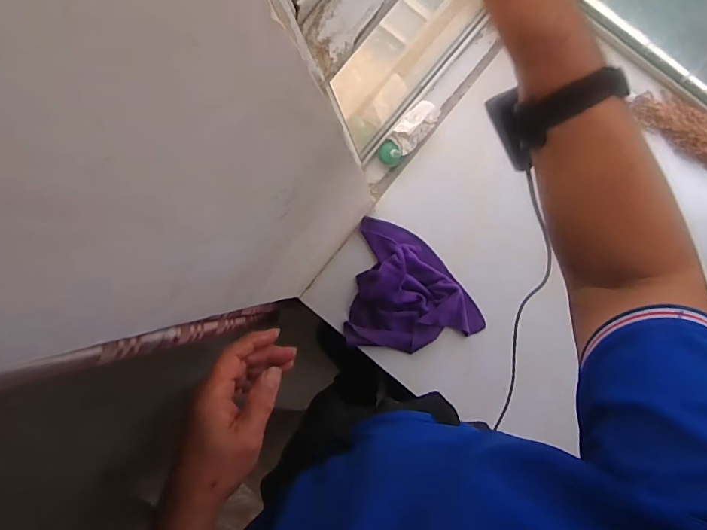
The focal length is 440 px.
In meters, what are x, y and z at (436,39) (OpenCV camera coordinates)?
(0.164, -0.444, 0.855)

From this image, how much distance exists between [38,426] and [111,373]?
1.010ft

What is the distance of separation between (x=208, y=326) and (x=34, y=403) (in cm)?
155.3

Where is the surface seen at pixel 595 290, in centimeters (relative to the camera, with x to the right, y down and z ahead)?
(18.7, 2.0, 32.5)

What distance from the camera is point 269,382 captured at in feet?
1.309

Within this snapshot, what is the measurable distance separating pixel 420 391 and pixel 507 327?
0.200 metres

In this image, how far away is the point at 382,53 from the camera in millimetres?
1559

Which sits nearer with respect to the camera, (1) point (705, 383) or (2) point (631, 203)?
(1) point (705, 383)

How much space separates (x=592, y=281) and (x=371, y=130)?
22.58 inches

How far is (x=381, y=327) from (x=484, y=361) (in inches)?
7.94

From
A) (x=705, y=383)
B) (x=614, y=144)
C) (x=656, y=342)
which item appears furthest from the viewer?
(x=614, y=144)

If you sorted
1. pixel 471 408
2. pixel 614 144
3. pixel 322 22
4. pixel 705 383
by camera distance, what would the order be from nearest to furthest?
pixel 705 383 < pixel 614 144 < pixel 322 22 < pixel 471 408

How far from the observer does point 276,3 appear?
0.810 feet

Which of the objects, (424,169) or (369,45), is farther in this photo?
(369,45)

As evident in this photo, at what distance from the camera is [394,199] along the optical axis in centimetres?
82.8

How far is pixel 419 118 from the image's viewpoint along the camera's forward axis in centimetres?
79.0

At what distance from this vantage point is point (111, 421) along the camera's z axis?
2.080 metres

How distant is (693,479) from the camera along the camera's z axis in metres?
0.202

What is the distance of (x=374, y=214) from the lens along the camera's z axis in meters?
0.837

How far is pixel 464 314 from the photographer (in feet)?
2.621

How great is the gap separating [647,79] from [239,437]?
35.95 inches

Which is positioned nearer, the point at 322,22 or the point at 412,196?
the point at 322,22

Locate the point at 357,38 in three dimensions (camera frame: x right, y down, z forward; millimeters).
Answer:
(4, -184, 358)
